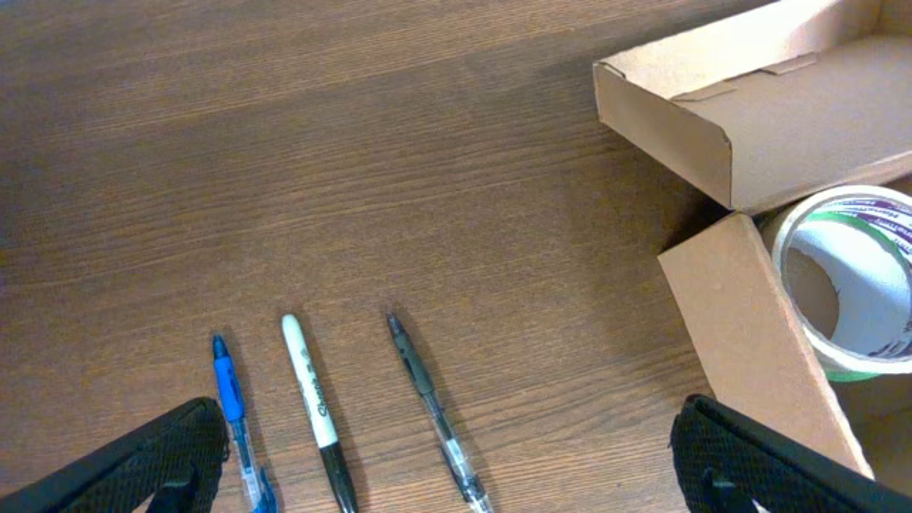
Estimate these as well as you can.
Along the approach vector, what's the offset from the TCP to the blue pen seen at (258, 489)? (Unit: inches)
4.8 inches
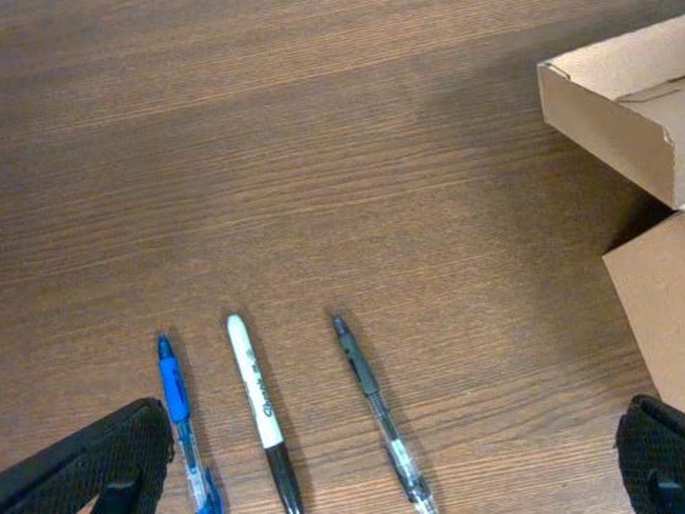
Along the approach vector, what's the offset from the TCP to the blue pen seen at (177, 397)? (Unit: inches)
6.1 inches
